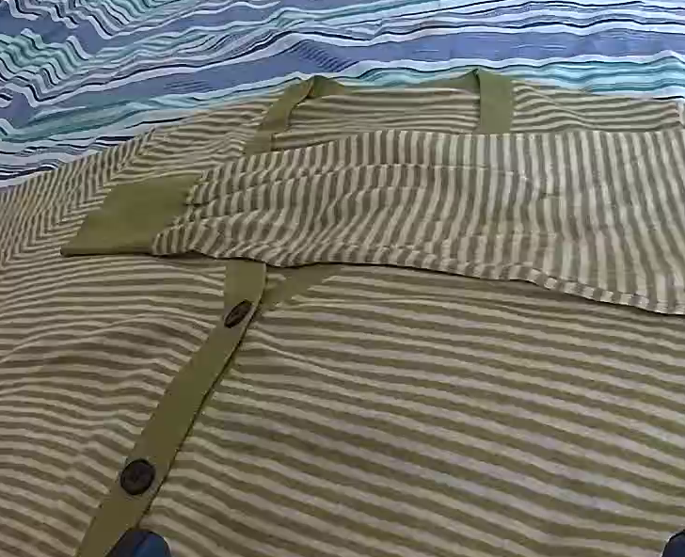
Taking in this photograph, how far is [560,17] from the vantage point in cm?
42.5

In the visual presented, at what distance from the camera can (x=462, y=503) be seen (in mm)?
166

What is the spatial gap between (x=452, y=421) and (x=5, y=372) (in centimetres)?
23.5

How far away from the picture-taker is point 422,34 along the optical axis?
44.5 cm

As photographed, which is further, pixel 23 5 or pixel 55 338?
pixel 23 5

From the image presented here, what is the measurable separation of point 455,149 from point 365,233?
75mm

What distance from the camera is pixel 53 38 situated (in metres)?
0.75

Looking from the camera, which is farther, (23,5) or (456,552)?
(23,5)

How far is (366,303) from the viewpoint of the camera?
9.26 inches

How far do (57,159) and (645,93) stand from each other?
482 mm

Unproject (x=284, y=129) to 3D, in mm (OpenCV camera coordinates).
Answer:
(-39, -98, 373)

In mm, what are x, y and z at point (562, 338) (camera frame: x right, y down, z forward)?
(80, 21, 200)

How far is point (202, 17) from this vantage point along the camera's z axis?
0.69 metres

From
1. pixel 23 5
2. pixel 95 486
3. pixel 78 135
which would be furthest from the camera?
pixel 23 5

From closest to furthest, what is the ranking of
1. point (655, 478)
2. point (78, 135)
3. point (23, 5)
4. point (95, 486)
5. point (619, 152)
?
1. point (655, 478)
2. point (95, 486)
3. point (619, 152)
4. point (78, 135)
5. point (23, 5)

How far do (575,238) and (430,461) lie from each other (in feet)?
0.38

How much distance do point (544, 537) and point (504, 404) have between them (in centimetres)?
4.9

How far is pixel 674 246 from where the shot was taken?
0.21m

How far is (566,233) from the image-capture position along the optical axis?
23.3 cm

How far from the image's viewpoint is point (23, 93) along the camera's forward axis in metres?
0.66

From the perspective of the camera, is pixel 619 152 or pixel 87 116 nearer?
pixel 619 152

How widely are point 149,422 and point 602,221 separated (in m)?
0.21

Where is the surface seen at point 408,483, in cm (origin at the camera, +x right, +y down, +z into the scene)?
(2.1, 6.5, 17.6)
